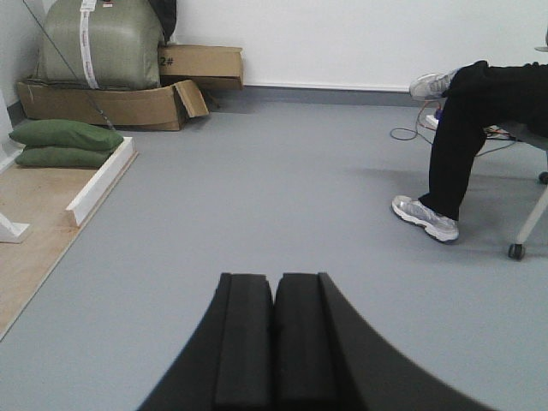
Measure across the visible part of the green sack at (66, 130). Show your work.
Real span: about 12.3 cm
Edges: (65, 145), (67, 120)
Apparent span = sqrt((67 - 65)^2 + (145 - 120)^2) = 25 px
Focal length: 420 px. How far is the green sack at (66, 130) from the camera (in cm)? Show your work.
Distance from the camera = focal length * real span / apparent span = 420 * 12.3 / 25 = 206.6 cm
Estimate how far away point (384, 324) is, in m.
1.287
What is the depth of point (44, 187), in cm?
188.1
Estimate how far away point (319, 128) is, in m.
2.552
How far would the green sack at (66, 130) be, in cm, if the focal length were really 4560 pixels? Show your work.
Distance from the camera = focal length * real span / apparent span = 4560 * 12.3 / 25 = 2243.5 cm
